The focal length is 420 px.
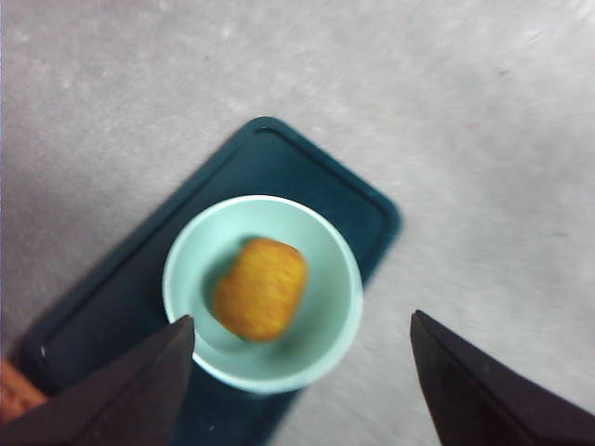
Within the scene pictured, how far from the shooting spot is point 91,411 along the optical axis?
7.6 centimetres

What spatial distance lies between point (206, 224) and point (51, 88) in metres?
0.202

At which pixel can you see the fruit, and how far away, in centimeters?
(261, 289), 27.4 centimeters

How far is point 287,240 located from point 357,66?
228 mm

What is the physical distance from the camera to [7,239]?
0.985ft

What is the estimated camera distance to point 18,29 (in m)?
0.374

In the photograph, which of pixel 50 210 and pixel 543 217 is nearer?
pixel 50 210

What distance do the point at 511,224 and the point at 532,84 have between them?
0.197 m

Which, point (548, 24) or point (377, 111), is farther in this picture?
point (548, 24)

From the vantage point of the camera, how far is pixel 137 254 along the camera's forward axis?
314 mm

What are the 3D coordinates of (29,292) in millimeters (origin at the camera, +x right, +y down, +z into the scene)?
(-187, 47, 289)

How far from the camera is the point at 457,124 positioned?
1.444 ft

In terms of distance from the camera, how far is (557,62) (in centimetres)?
51.8

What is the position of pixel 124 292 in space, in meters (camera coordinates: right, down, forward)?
(-0.128, 0.049, 0.301)

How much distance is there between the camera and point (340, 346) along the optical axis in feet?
0.863

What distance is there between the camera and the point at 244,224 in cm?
30.4

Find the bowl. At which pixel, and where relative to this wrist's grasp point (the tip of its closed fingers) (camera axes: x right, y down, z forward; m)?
[339,321], offset (0.022, 0.034, 0.152)

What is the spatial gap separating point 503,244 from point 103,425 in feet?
1.253

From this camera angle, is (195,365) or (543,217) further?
(543,217)
